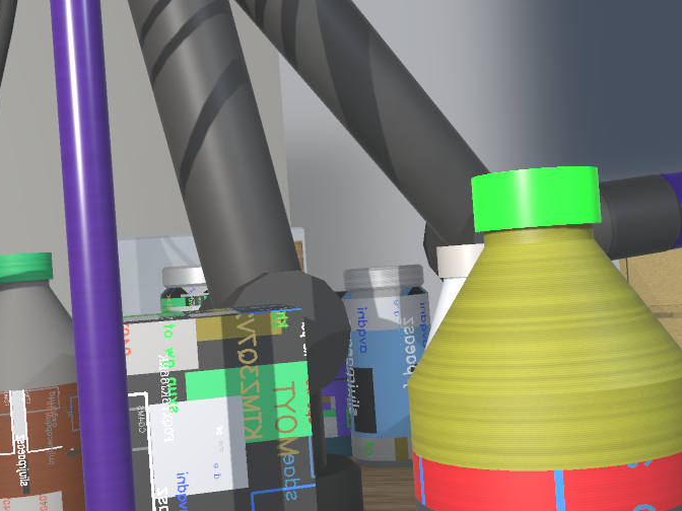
The bottle at (x=552, y=370) lies at roughly 7.8 inches from the camera.
In the real scene, the bottle at (x=552, y=370) and the spot at (x=109, y=352) are separated by 5.2 inches, point to point.
Of the jar at (x=384, y=358) and the spot at (x=64, y=116), the lower depth value goes to the spot at (x=64, y=116).
From the lens, the spot at (x=196, y=293) is about 26.4 inches away.
In this photo, of the spot at (x=628, y=231) and the spot at (x=208, y=221), the one closer to the camera is the spot at (x=208, y=221).
From the camera's viewpoint, the farther of the spot at (x=132, y=352) and the spot at (x=109, y=352) is the spot at (x=132, y=352).
